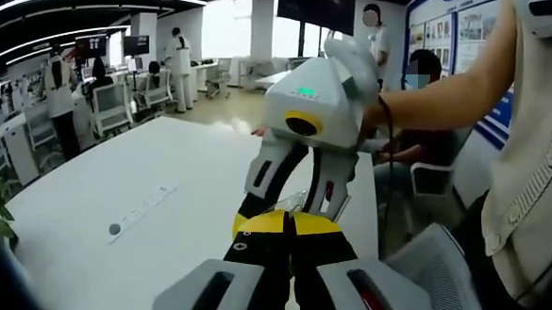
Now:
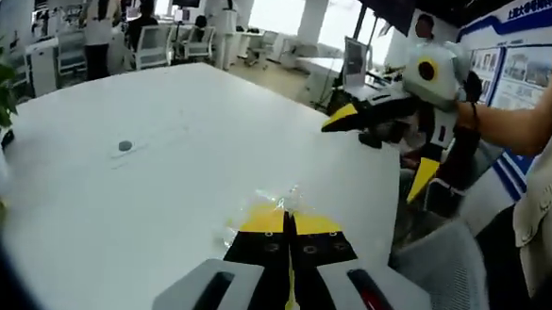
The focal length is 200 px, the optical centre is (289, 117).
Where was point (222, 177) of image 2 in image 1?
[207, 235]
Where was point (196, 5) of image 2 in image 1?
[147, 50]
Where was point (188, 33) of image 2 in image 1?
[145, 81]
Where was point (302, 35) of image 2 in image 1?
[255, 54]
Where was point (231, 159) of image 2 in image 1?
[210, 215]
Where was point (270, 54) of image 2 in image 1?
[229, 80]
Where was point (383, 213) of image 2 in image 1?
[364, 226]
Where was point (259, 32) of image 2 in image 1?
[214, 62]
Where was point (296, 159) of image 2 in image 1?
hidden
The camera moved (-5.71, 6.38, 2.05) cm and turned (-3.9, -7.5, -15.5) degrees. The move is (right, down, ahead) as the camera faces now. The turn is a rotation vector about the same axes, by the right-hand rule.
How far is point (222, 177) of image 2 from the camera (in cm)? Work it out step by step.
Same point in image 1: (207, 235)
Lens distortion: too large to triangulate
Depth by eye ≈ 38.6 cm
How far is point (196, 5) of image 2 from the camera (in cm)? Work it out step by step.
Same point in image 1: (147, 50)
Lens distortion: too large to triangulate
Depth by eye ≈ 297.1 cm
